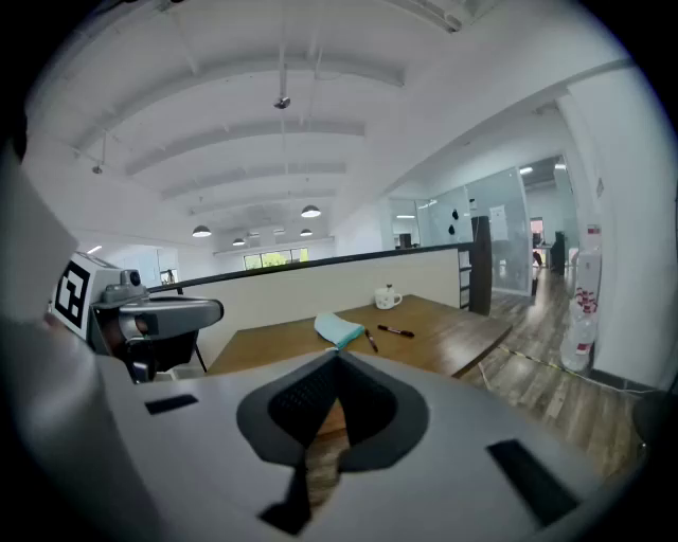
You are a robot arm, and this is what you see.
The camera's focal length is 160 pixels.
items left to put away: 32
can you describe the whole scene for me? a gripper is facing a wooden table with a light blue cloth-like item, two dark pens and a white teapot-like pot on it. behind the table is a low cream partition, and another robotic gripper with a black and white marker is on the left. the room is a bright office with a white ceiling, hanging lamps, glass walls and a wood-look floor on the right.
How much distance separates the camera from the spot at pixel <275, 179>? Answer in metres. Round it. 3.7
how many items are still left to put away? there are 32 items left to put away.
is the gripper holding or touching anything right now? no, the gripper doesn't seem to be holding anything.
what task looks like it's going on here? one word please tidying
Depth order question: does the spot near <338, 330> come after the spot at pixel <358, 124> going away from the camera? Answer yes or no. no
